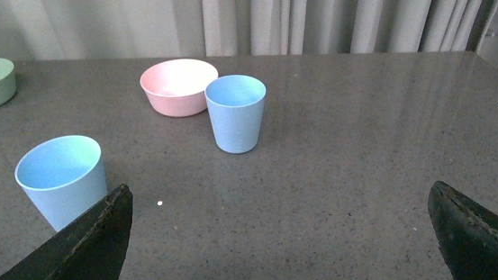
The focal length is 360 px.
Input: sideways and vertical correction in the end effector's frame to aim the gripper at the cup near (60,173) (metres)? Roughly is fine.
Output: 0.21 metres left and 0.18 metres down
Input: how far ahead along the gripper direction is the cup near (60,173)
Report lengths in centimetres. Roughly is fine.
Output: 22 centimetres
